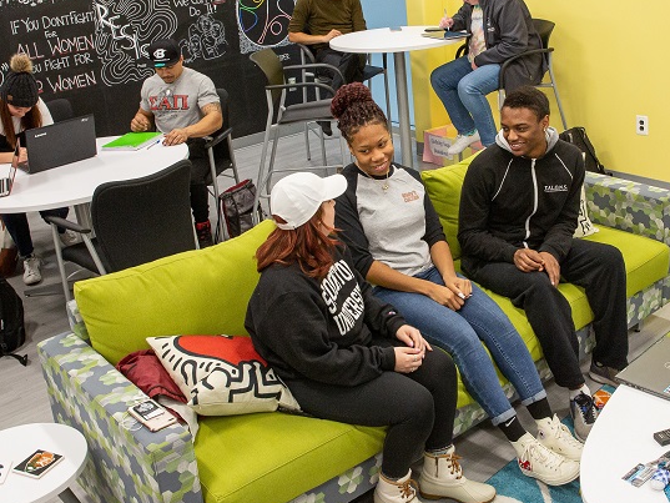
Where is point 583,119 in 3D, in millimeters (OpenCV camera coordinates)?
(1576, -840, 5973)

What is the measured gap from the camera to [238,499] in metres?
2.68

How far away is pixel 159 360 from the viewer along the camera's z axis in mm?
2948

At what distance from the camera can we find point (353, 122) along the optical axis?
334cm

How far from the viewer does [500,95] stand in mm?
5874

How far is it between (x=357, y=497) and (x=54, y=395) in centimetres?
104

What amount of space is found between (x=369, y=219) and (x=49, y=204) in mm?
1522

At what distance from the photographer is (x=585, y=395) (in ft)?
11.0

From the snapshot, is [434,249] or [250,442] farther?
[434,249]

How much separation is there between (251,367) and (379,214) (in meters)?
0.80

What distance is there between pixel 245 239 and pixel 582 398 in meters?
1.31

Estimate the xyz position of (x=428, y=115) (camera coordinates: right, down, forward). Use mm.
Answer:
(672, -975, 6808)

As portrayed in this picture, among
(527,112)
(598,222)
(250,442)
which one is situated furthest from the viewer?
(598,222)

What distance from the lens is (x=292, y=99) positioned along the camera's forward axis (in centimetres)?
761

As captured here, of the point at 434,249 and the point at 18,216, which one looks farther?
the point at 18,216

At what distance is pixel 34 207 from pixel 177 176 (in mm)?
606

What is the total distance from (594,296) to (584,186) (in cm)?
71

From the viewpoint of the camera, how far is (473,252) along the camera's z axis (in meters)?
3.61

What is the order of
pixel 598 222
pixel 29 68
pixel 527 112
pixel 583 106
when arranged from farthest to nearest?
pixel 583 106 → pixel 29 68 → pixel 598 222 → pixel 527 112

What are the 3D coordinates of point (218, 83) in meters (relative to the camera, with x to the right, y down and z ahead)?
(-0.88, -1.28, 7.32)

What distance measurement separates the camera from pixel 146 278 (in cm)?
310

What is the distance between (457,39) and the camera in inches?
224

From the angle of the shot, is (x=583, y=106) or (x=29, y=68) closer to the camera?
(x=29, y=68)
